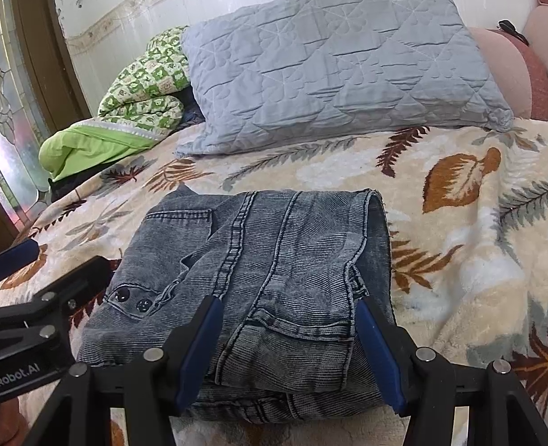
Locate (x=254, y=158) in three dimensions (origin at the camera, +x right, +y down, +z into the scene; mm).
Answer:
(-35, -111, 470)

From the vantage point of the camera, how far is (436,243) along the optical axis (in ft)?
0.762

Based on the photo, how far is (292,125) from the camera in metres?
0.442

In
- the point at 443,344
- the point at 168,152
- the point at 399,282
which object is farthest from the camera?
the point at 168,152

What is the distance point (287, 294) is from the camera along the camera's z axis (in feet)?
0.608

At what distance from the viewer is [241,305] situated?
0.596ft

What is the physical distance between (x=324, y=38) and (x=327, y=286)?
0.461m

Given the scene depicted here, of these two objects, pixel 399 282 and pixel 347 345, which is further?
pixel 399 282

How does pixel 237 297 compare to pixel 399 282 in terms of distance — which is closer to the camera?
pixel 237 297

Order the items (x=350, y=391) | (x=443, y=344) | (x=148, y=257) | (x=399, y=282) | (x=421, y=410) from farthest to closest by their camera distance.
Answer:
1. (x=148, y=257)
2. (x=399, y=282)
3. (x=443, y=344)
4. (x=350, y=391)
5. (x=421, y=410)

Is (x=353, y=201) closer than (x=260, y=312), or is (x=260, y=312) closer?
(x=260, y=312)

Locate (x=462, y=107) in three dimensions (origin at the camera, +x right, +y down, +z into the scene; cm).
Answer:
(32.6, -20.4, 36.8)

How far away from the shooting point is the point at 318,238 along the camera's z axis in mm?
212

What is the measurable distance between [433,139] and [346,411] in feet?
1.350

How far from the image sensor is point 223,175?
0.443 metres

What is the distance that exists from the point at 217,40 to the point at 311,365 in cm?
60.4

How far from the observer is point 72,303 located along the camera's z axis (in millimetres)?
101

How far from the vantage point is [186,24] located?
0.770 meters

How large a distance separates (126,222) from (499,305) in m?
0.469

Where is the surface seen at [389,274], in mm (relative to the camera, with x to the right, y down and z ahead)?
(87, 39, 194)

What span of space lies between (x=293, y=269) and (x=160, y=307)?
104 mm

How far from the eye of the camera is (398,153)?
0.376m

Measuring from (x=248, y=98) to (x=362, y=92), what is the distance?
0.199 metres
